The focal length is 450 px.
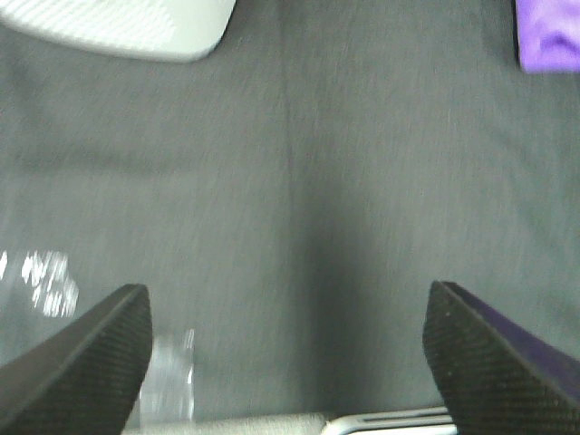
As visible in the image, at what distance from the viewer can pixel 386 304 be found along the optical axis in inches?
15.77

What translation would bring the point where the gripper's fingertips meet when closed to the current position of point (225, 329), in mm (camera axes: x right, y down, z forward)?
(-56, 85, 277)

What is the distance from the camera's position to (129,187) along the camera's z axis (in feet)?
1.409

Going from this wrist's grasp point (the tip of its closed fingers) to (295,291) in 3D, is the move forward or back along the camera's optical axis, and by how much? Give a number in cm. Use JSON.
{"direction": "forward", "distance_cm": 28.4}

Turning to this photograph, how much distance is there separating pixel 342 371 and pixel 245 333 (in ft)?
0.296

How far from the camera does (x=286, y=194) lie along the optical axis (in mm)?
425

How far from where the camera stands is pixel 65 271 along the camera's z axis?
41.2 cm

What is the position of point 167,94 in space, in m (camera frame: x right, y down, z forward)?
(-0.121, -0.103, 0.450)

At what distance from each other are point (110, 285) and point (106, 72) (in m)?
0.213

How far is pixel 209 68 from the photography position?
1.493 feet

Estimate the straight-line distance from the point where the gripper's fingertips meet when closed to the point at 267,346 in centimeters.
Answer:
29.1

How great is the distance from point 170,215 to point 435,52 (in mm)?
308

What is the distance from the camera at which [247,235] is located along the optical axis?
417 mm

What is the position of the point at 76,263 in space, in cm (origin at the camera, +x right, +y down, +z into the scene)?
(-19.4, 6.0, 41.3)

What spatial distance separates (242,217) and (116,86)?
0.610ft

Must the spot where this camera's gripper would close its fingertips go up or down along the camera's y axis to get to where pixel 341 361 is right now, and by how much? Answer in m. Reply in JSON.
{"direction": "down", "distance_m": 0.110}

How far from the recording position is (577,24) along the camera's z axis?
0.452 m

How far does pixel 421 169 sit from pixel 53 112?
0.365 m

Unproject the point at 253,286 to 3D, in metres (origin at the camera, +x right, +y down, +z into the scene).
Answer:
(-0.032, 0.081, 0.406)

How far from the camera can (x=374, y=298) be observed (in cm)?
40.2

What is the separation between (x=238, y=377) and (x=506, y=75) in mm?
383

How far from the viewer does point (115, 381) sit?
0.321ft
